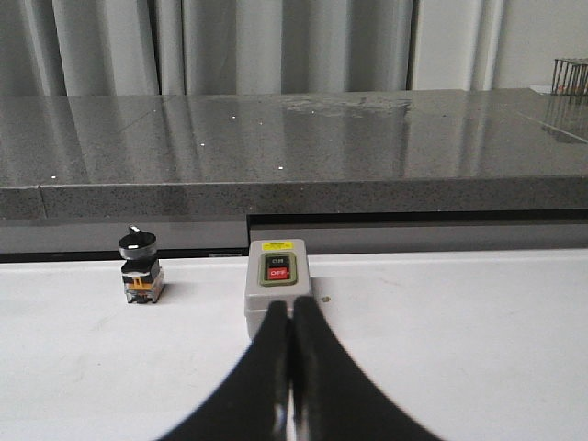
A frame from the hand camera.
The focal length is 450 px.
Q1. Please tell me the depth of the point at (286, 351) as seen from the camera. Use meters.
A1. 0.086 metres.

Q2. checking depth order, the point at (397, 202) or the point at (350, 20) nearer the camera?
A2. The point at (397, 202).

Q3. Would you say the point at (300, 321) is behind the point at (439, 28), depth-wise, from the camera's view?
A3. No.

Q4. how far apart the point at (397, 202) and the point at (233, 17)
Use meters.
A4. 0.745 metres.

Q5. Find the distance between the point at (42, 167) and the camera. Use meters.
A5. 0.553 metres.

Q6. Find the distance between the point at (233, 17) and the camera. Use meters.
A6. 1.053 metres.

